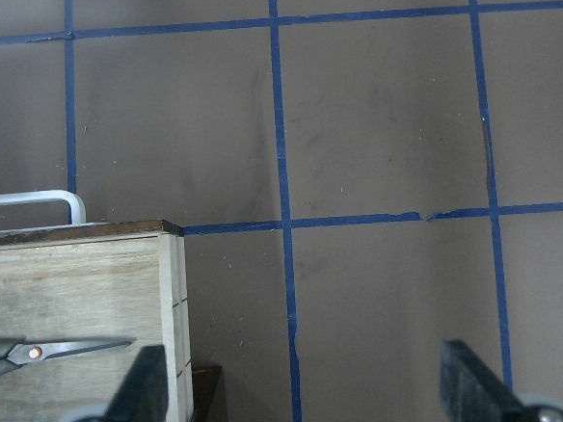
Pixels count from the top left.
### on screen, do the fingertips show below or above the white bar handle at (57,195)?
Below.

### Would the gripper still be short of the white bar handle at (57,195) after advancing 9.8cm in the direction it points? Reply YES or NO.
YES.

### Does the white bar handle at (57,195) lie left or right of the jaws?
Left.

